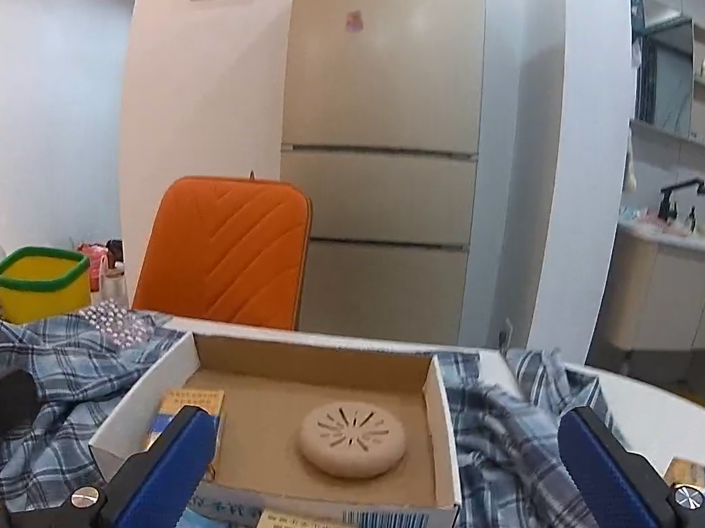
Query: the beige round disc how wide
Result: Maybe 8.0cm.
